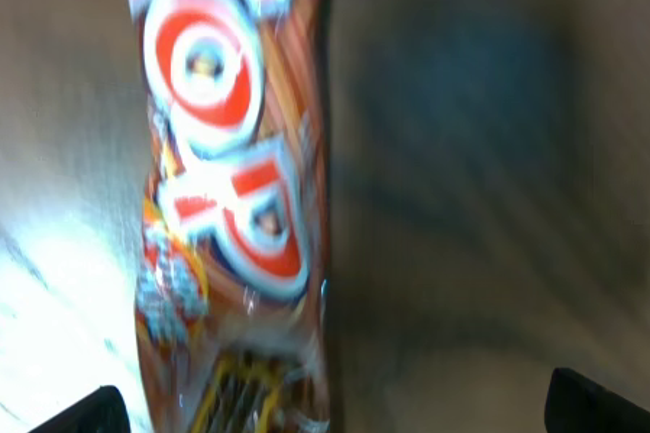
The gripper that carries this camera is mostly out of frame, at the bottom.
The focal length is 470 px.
Tell me whether the wrapper @ column 229, row 303 is left or right of the end effector. Reply in plain English.
For alignment with the wrapper @ column 229, row 303, the direction of travel is left.
Estimate the camera's range to the wrapper @ column 229, row 303. Reply in plain English.
Looking through the camera, the wrapper @ column 229, row 303 is about 4 inches away.
